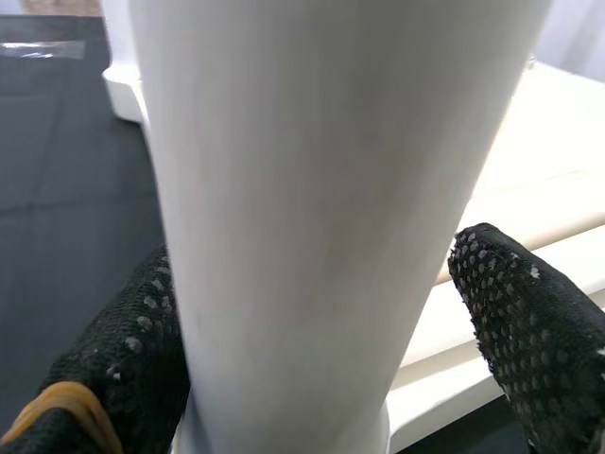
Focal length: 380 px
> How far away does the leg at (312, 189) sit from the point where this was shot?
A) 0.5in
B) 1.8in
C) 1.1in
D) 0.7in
B
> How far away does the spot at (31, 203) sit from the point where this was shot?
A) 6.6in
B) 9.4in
B
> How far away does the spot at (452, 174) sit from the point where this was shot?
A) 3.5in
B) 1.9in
B
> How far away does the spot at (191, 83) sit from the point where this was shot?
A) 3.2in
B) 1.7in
B
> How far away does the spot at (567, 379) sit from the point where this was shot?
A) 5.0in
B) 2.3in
B
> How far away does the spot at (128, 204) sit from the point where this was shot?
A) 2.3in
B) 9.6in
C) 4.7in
B
